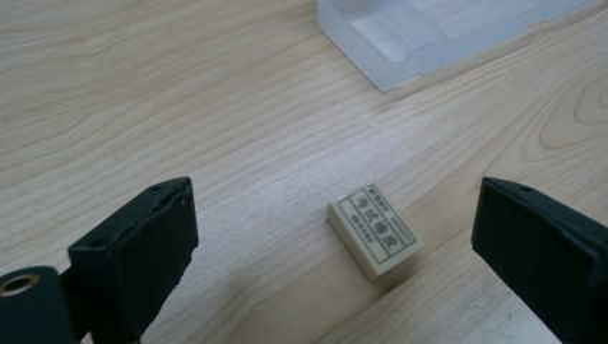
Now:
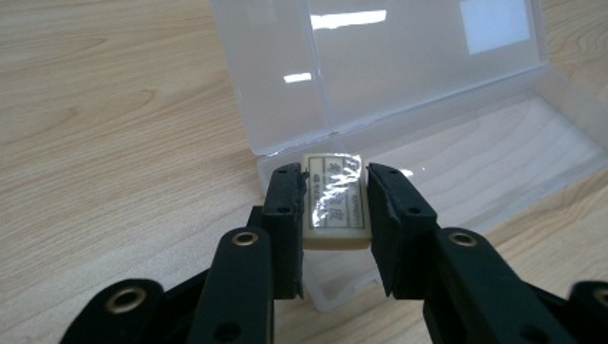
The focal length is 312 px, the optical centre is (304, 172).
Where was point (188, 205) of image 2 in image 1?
[263, 40]
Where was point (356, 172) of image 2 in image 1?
moved
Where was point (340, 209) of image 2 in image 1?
moved
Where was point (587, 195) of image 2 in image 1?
[588, 16]
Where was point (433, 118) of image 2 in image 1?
out of view
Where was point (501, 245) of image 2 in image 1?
[517, 51]
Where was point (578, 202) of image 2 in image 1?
[580, 21]
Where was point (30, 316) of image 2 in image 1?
[167, 106]
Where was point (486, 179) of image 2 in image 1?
[500, 12]
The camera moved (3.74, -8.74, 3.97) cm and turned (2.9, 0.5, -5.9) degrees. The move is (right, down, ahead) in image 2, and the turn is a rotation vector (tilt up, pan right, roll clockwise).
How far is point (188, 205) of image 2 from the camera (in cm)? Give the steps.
Same point in image 1: (263, 40)
Lens distortion: small
Corrected for the turn = (263, 40) rotated by (-2.9, -0.5, 5.9) degrees = (274, 55)
Parallax in y = 55 - 205 = -150 px
Pixels from centre = 55 - 172 = -117 px
Depth = (focal length * move down - pixels from centre * move ahead) / parallax = (312 * (-8.74) - (-117) * 3.97) / (-150) = (-2726.88 - (-464.49)) / (-150) = -2262.39 / (-150) = 15.1 cm
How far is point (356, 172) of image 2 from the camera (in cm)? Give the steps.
Same point in image 1: it moved, so can't triangulate
Estimated depth ≈ 11.3 cm
